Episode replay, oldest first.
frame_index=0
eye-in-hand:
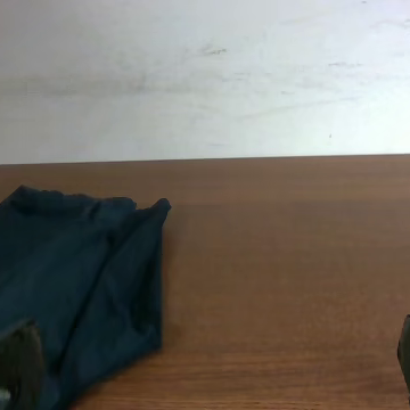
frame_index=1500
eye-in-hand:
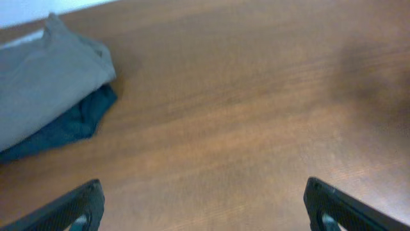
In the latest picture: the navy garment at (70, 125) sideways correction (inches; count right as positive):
-8.8
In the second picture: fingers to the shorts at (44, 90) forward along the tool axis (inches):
9.5
